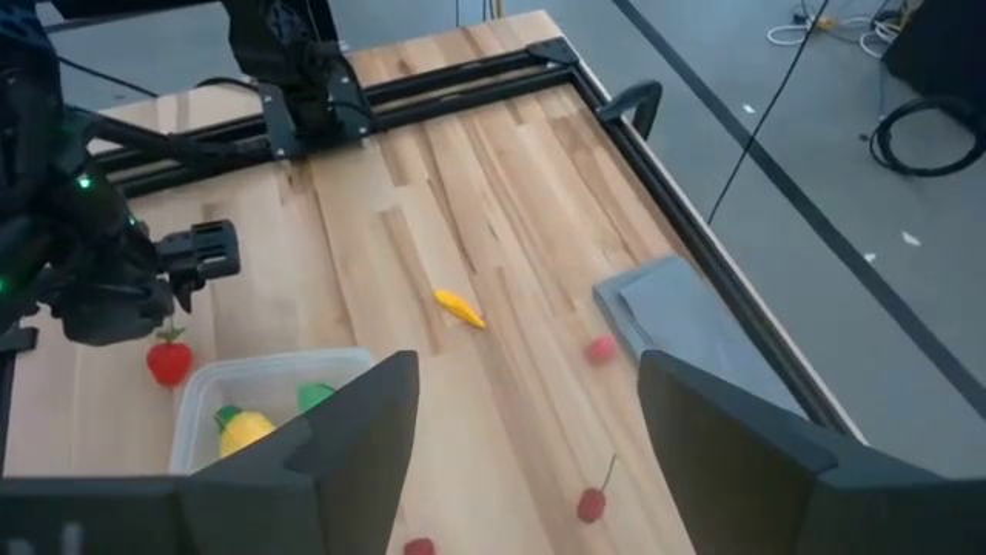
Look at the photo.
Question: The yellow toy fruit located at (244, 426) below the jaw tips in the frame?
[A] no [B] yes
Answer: B

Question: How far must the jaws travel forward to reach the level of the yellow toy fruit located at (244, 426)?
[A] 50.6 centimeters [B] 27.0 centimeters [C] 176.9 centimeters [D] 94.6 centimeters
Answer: B

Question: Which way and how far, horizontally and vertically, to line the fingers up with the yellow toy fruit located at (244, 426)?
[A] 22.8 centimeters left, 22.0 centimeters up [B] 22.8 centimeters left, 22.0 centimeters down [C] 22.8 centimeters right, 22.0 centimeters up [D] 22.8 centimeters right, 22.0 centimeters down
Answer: B

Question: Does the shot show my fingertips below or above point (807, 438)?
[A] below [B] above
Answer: B

